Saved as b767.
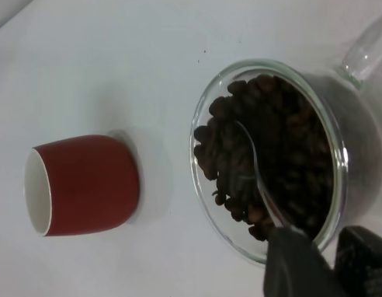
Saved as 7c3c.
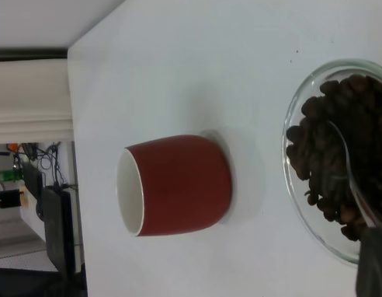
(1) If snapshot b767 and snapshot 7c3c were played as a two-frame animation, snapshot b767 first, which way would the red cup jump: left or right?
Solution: Right
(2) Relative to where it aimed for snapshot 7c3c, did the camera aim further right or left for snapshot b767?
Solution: Right
